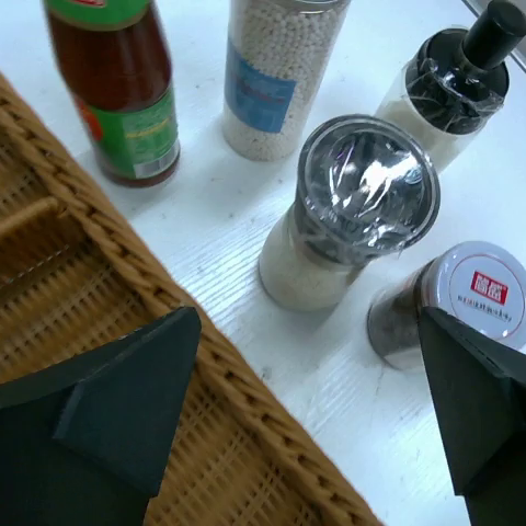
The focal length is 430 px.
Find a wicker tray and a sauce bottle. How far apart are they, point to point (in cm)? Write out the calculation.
Wicker tray: pixel (69, 279), depth ≈ 24.7 cm
Sauce bottle: pixel (111, 49), depth ≈ 17.8 cm
Difference in the image plane ≈ 11.5 cm
Depth difference = 24.7 − 17.8 = 6.9 cm
Straight-line distance = √(difference in the image plane² + depth difference²) = √(11.5² + 6.9²) = 13.4 cm
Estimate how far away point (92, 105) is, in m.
0.205
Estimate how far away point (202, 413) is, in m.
0.244
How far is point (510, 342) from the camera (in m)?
0.211
